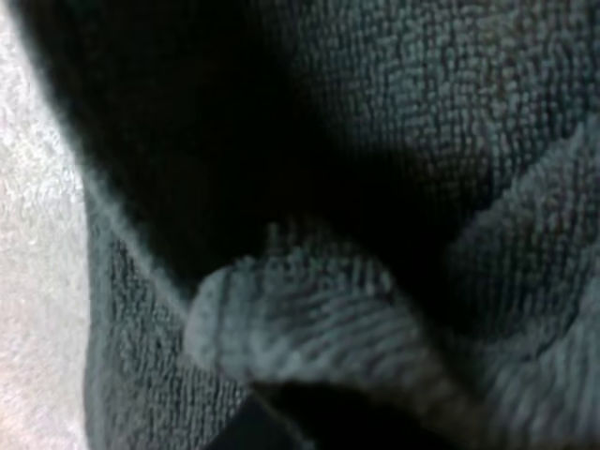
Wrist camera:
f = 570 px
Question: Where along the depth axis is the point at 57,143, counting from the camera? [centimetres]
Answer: 18 centimetres.

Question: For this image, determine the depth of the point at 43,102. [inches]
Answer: 7 inches.

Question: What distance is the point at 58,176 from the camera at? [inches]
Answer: 7 inches.

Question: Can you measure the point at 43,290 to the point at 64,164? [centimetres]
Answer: 5 centimetres.

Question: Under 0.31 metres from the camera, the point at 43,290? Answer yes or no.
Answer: Yes.

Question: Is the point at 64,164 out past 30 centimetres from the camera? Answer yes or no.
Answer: No.

